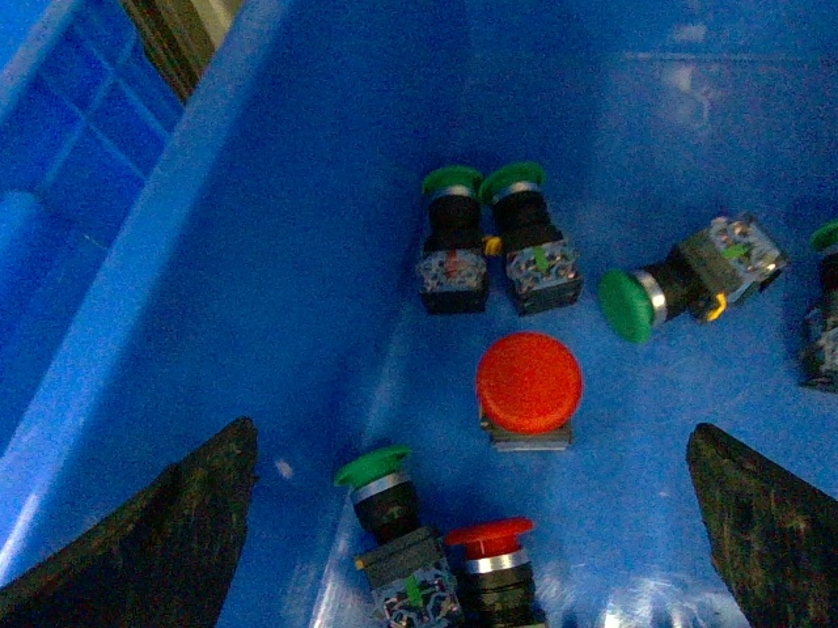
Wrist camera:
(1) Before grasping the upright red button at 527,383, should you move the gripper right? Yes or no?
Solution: yes
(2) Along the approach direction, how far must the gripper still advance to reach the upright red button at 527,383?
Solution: Around 8.3 cm forward.
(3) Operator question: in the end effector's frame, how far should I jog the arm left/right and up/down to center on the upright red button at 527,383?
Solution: Shift 3.2 cm right and 5.0 cm down.
